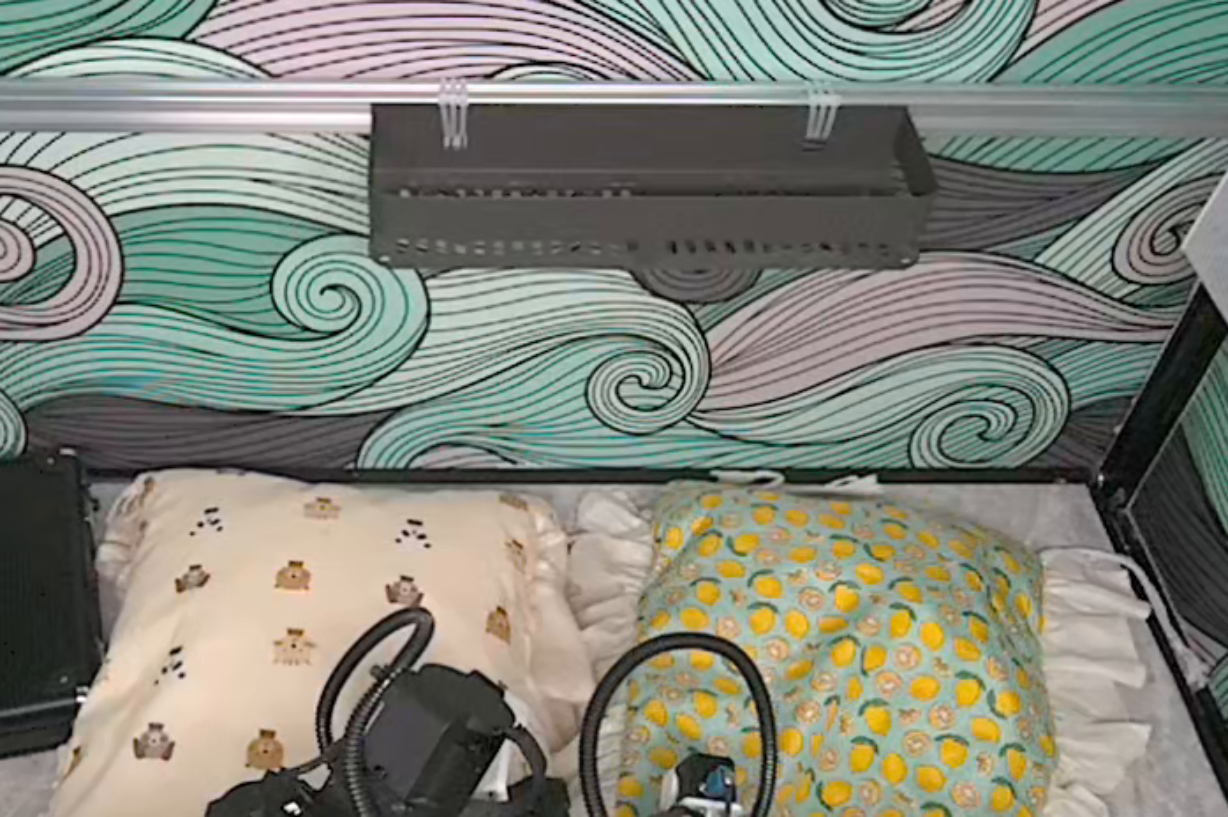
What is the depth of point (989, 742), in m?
0.951
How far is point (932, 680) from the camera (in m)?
0.975
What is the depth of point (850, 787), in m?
0.958
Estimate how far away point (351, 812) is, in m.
0.625
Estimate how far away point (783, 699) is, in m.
0.968
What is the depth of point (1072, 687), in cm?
106.5
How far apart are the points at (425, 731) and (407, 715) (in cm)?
1.3
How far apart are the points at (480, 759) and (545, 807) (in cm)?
8.3
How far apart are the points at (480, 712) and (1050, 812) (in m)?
0.554
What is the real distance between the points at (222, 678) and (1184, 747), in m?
0.776
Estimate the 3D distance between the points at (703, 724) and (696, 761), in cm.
14.7
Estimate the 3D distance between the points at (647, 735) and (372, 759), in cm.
33.6
